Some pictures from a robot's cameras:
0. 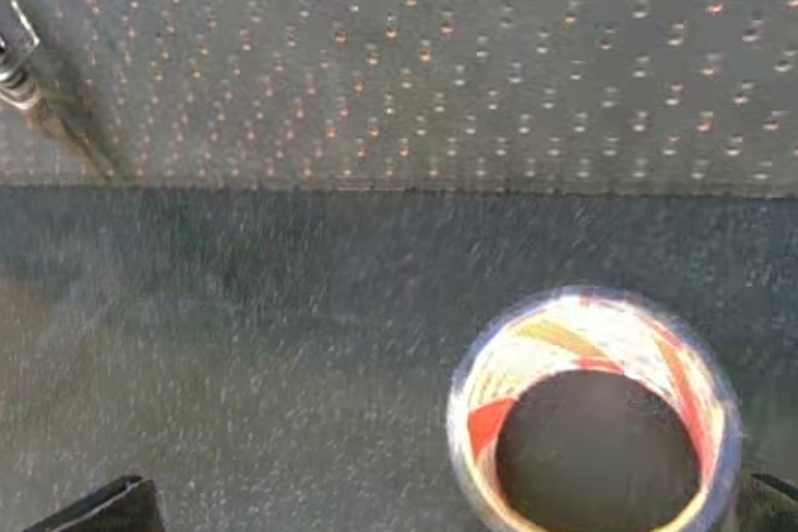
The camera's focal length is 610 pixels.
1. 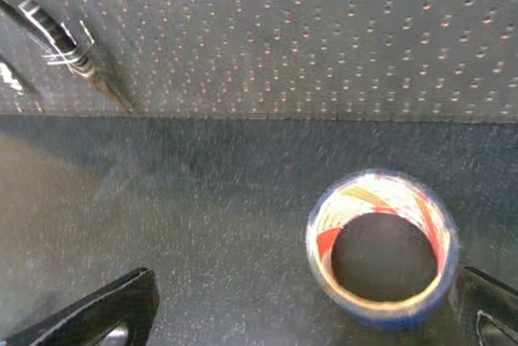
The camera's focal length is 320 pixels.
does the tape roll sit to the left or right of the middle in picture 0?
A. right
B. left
A

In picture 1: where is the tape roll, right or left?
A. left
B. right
B

